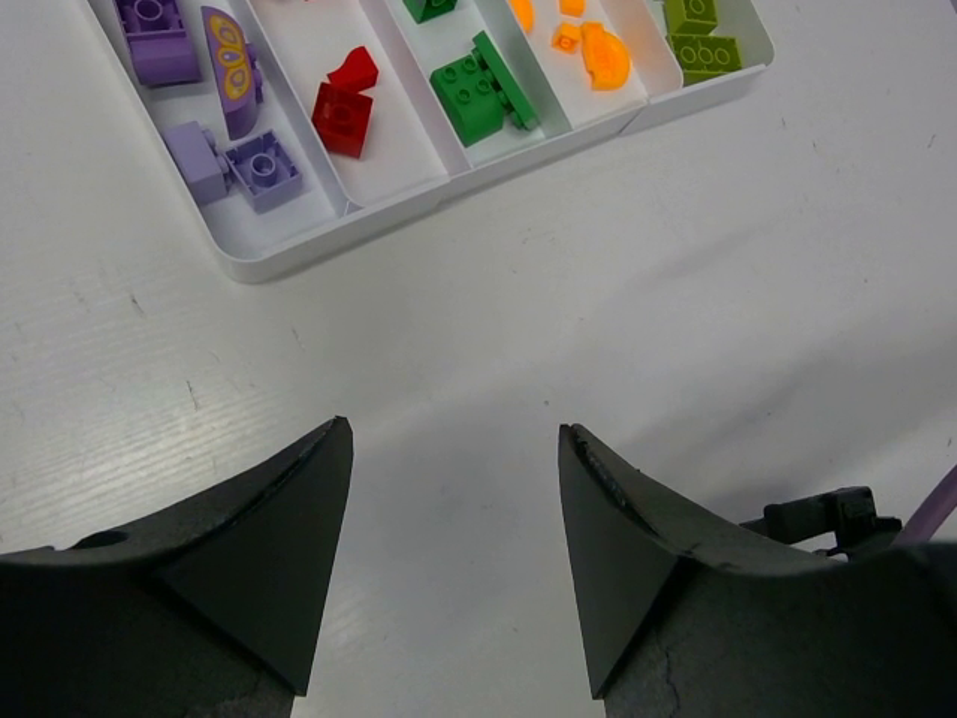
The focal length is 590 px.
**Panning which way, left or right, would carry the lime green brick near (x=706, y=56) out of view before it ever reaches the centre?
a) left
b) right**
a) left

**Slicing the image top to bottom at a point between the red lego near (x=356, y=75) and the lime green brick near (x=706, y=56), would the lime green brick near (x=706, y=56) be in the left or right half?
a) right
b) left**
a) right

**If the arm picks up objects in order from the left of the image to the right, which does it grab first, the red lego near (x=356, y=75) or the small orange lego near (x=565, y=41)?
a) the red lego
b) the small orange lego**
a) the red lego

